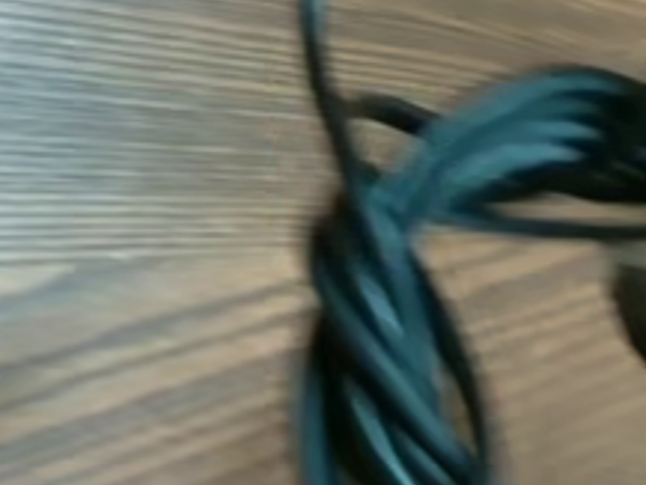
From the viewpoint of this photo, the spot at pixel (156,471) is 29.1cm away.
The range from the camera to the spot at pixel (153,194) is 30.5cm.
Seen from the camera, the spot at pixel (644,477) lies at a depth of 41.3cm.
